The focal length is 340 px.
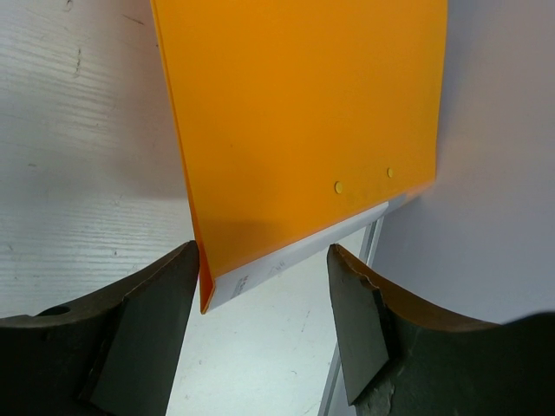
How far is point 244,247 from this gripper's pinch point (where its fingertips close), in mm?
21

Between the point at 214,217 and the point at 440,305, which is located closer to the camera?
the point at 214,217

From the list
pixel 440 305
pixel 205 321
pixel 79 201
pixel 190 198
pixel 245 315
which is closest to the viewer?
pixel 190 198

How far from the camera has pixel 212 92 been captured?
143mm

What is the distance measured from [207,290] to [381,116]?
7.20 inches

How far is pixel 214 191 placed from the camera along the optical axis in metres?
0.151

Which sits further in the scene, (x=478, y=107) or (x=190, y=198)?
(x=478, y=107)

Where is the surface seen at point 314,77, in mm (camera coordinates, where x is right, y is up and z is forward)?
(20, 75, 188)

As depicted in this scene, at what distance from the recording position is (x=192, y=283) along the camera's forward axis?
136mm

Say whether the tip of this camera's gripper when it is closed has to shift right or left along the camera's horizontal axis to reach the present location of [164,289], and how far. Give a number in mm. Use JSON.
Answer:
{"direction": "left", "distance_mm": 28}

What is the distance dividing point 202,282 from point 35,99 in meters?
0.130

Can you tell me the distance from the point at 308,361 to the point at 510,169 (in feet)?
0.899

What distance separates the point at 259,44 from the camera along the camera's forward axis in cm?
15.6

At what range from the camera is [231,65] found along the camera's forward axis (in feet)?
0.485

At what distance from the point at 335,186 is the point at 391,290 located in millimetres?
131

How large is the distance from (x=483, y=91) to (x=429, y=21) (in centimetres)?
9.2

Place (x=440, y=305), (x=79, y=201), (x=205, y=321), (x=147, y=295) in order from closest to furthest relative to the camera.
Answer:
(x=147, y=295)
(x=79, y=201)
(x=205, y=321)
(x=440, y=305)

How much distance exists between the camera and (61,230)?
19.6 cm

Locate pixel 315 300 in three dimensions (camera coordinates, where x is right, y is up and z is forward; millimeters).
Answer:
(37, -87, 337)

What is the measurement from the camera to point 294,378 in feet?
1.144

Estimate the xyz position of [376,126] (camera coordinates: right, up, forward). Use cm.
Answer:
(7.3, 6.4, 25.0)

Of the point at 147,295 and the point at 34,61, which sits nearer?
the point at 147,295

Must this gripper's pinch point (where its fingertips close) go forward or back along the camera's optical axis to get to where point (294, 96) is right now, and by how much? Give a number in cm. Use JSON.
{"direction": "forward", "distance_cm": 2.9}

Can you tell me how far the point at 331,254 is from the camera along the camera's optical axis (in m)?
0.140

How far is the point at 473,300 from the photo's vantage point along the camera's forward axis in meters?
0.331

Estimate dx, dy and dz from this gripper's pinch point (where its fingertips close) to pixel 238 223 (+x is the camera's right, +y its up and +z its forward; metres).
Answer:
(-0.013, 0.012, 0.013)

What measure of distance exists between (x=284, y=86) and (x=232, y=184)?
58mm
